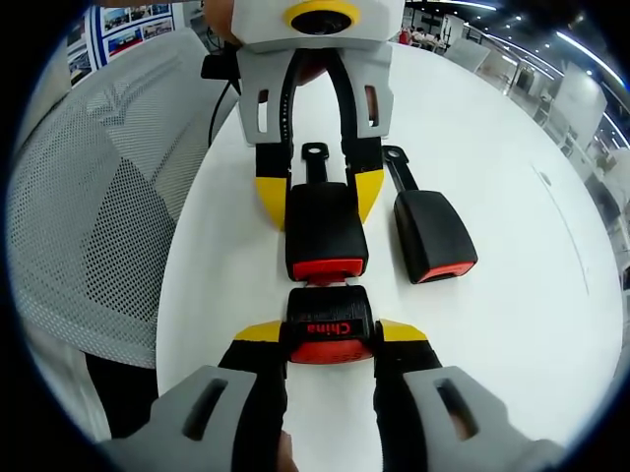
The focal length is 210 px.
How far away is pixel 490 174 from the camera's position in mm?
194

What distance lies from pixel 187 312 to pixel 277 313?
6.8 cm

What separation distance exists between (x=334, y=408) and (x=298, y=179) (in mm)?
179

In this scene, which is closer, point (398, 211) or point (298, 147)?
point (398, 211)

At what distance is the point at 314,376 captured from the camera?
10.4 centimetres

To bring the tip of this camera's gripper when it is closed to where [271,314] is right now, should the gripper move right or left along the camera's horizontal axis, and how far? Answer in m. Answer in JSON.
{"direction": "left", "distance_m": 0.036}

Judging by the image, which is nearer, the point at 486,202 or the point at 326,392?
the point at 326,392

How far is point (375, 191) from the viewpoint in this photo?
139mm

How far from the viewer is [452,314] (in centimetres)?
12.3

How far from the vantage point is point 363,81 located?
0.096m

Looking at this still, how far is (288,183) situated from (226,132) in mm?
172

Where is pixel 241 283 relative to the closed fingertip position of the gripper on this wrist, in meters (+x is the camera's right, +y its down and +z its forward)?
(-0.058, -0.029, 0.008)

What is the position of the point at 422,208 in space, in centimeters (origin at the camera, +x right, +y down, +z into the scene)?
(7.2, -1.9, 13.4)

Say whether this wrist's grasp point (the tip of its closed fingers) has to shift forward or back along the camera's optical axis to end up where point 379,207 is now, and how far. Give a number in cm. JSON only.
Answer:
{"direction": "forward", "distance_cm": 3.9}

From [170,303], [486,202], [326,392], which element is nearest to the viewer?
[326,392]

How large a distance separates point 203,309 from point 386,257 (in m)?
0.135

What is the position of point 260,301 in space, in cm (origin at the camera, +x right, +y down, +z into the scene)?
(-3.9, 4.3, 12.7)

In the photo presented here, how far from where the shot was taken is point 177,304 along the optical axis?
0.122m

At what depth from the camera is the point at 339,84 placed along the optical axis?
4.05 inches

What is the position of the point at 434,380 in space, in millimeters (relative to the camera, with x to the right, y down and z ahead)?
(38, 48, 50)

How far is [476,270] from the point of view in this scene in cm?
14.0

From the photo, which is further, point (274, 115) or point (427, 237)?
point (427, 237)

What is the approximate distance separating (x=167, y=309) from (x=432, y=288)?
0.647 ft

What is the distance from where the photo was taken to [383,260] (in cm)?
14.3

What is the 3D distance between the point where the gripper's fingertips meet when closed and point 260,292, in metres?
0.050

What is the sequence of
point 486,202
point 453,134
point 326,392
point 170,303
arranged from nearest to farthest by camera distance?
point 326,392 → point 170,303 → point 486,202 → point 453,134

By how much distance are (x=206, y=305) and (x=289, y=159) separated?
0.369 feet
